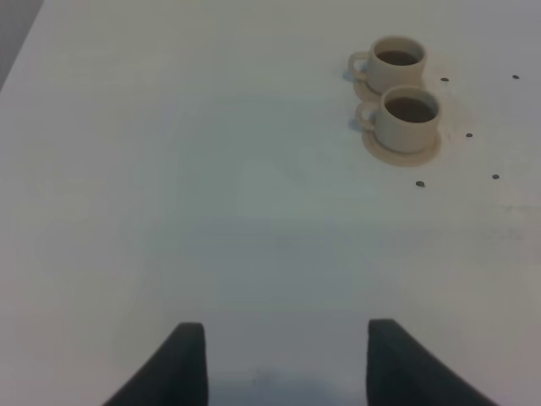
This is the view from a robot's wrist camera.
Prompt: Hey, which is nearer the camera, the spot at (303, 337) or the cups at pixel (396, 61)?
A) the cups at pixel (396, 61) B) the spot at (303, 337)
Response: B) the spot at (303, 337)

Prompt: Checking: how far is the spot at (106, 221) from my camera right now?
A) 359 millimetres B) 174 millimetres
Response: A) 359 millimetres

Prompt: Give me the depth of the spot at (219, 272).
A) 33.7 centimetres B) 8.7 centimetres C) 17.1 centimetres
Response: A) 33.7 centimetres

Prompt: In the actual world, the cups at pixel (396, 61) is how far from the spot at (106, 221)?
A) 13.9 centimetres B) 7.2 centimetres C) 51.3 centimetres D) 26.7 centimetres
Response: D) 26.7 centimetres

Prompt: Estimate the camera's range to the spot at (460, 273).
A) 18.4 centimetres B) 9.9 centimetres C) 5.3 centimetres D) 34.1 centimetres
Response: D) 34.1 centimetres

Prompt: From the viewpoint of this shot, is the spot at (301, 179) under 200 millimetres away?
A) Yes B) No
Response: B) No

